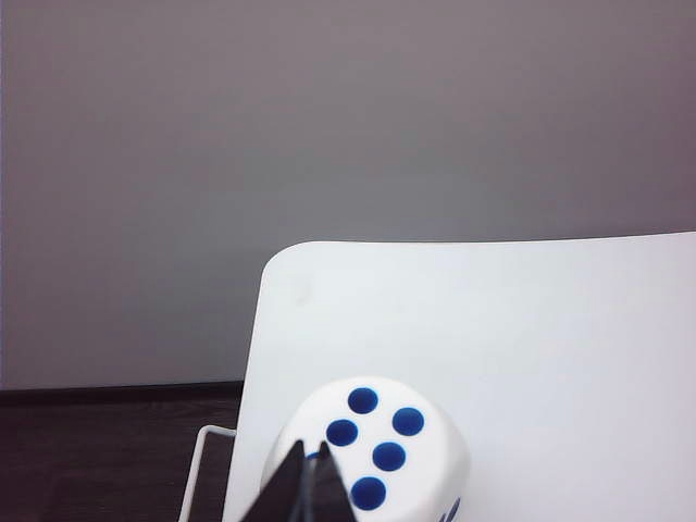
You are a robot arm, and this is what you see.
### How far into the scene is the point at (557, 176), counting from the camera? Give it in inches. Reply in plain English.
The camera is 32.7 inches from the point at (557, 176).

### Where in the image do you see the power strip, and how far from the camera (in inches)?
No power strip in view, so I can't say.

